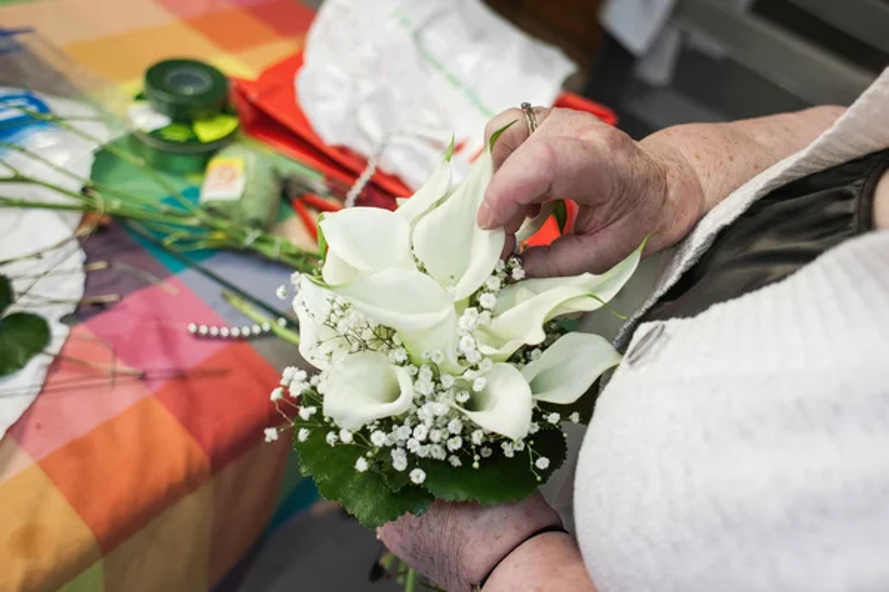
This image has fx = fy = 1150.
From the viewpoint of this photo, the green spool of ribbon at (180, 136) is 105.0 centimetres away.
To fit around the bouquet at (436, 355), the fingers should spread 19.8 centimetres.
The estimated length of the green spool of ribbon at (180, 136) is 8.9 centimetres.
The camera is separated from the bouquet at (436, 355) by 67.8 centimetres.
